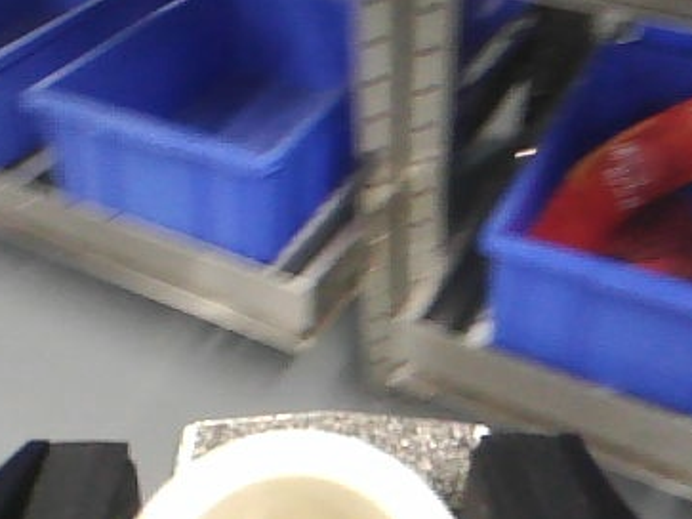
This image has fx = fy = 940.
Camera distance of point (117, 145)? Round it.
97 centimetres
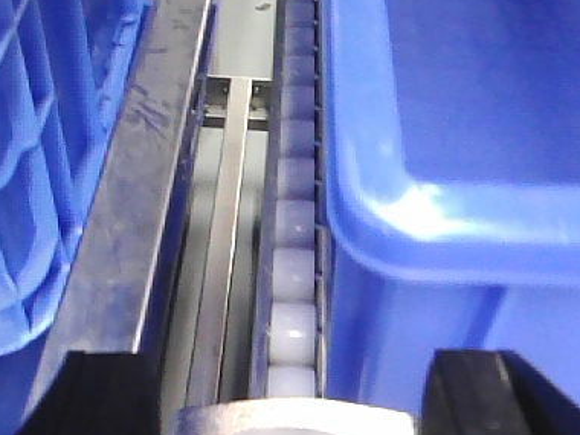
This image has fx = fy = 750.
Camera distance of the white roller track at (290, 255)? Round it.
39 centimetres
